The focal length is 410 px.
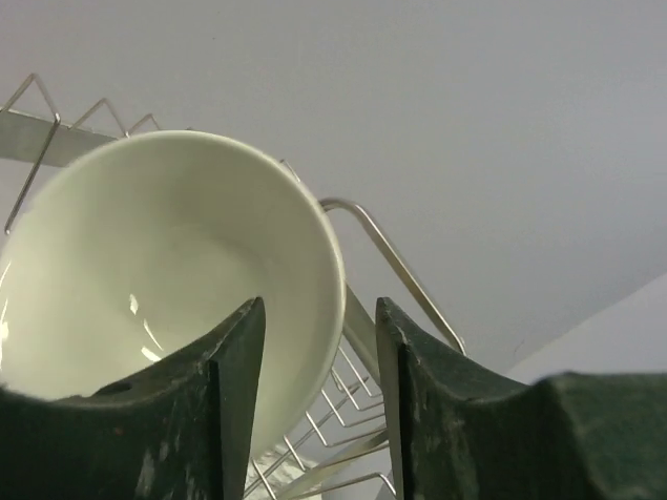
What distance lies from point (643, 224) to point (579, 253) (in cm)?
8.7

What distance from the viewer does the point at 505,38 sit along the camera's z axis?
0.416m

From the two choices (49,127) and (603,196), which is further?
(603,196)

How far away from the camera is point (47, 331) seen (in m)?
0.152

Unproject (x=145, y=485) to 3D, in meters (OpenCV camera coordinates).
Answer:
(-0.029, 0.036, 0.062)

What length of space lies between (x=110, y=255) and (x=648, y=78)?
0.548 metres

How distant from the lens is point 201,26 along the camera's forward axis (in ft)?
1.289

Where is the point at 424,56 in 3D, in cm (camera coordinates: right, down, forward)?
(9.4, -19.9, 42.1)

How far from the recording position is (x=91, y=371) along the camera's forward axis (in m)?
0.164

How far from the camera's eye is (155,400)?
63 mm

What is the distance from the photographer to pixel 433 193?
497mm

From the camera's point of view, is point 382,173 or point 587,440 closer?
point 587,440

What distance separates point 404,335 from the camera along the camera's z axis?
0.341 feet

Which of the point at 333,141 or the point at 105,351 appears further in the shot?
the point at 333,141

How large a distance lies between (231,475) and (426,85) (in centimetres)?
42.5

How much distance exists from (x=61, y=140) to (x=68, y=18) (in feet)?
0.890

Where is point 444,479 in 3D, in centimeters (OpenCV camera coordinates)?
(1.8, 3.7, 6.4)

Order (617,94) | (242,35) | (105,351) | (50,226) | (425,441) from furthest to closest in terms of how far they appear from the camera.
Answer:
(617,94) > (242,35) > (105,351) > (50,226) > (425,441)

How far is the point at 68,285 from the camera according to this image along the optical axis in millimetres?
159

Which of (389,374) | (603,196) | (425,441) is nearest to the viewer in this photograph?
(425,441)

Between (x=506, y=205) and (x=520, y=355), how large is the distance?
0.265 m

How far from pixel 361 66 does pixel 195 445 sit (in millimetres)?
415

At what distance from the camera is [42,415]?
42mm
